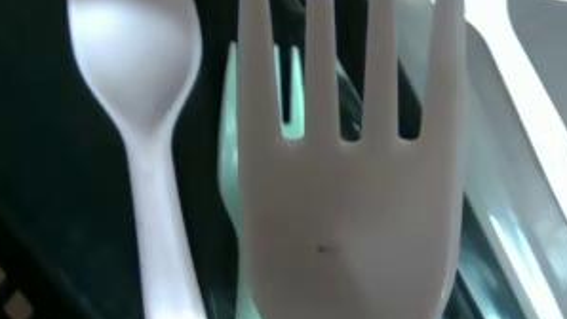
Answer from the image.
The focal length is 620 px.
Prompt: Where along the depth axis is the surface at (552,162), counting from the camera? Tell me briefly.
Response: Depth: 17.8 cm.

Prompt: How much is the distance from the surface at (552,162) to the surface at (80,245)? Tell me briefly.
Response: 14.4 cm or so.

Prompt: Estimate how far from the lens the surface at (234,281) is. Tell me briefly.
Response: 19.6 cm.

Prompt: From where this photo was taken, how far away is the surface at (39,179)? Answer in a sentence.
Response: The camera is 18.5 cm from the surface at (39,179).

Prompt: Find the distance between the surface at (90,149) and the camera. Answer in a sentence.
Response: It's roughly 18.3 cm from the lens.

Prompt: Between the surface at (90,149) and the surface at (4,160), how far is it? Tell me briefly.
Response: Estimated: 2.4 cm.

